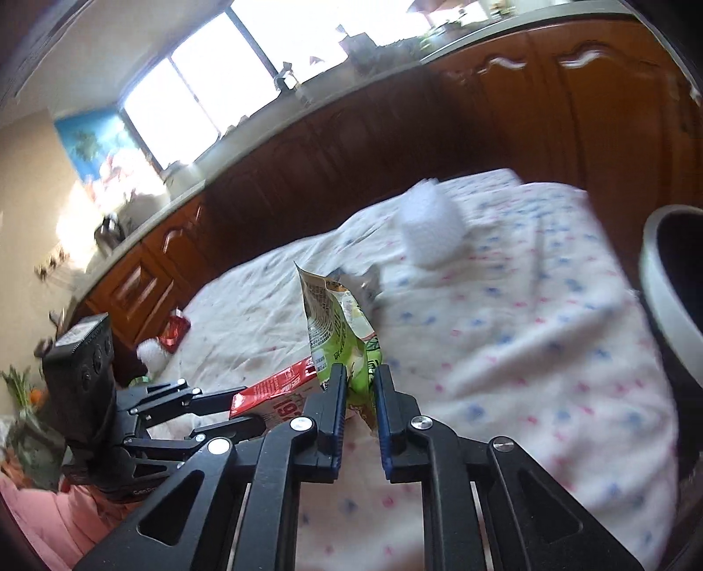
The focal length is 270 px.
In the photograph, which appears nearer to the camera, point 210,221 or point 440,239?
point 440,239

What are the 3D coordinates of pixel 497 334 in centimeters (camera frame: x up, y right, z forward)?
(-2.4, 10.3, 17.8)

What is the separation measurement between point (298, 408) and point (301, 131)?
1.440 m

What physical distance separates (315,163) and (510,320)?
1.420 meters

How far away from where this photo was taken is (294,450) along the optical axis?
0.215 feet

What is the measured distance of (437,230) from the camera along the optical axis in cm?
24.1

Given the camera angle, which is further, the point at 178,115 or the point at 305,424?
the point at 178,115

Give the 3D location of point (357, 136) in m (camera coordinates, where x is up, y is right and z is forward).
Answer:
(0.872, 0.006, 1.248)

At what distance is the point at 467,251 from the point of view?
256 millimetres

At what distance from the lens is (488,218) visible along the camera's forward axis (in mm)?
274

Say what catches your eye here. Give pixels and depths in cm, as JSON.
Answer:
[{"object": "red wrapper", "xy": [175, 331], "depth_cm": 49.2}, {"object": "red carton", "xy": [281, 386], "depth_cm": 17.9}, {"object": "green spout pouch", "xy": [340, 320], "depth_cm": 13.6}]

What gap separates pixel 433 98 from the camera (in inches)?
43.33

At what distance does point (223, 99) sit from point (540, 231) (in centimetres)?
232.8

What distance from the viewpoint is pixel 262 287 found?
1.472ft

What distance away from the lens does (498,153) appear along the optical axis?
0.911 m

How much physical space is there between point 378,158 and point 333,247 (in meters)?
1.164

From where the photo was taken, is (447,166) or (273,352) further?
(447,166)

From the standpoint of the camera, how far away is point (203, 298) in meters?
0.610
